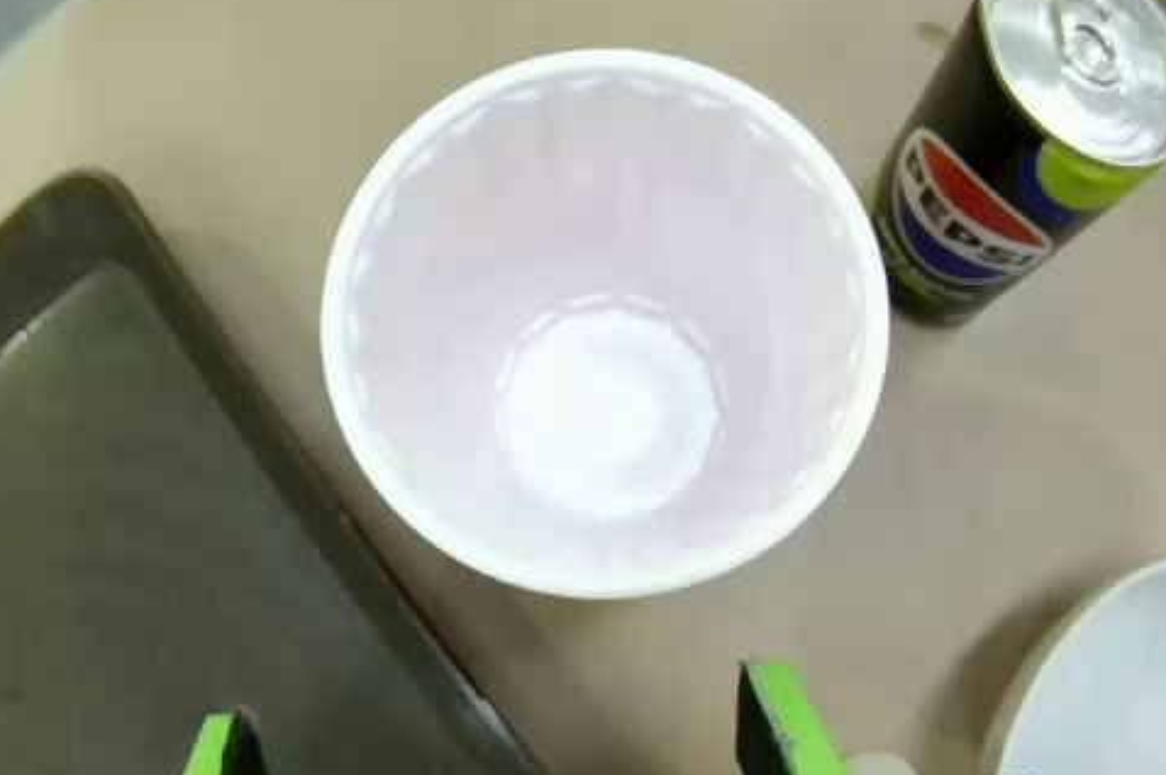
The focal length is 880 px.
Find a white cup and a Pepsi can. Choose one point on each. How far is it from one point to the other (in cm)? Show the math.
White cup: pixel (603, 315), depth ≈ 25.1 cm
Pepsi can: pixel (1015, 135), depth ≈ 13.6 cm
Difference in the image plane ≈ 6.7 cm
Depth difference = 25.1 − 13.6 = 11.5 cm
Total distance = √(difference in the image plane² + depth difference²) = √(6.7² + 11.5²) = 13.3 cm
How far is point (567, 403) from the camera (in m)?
0.248
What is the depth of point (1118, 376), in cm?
22.0
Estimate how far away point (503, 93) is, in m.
0.156
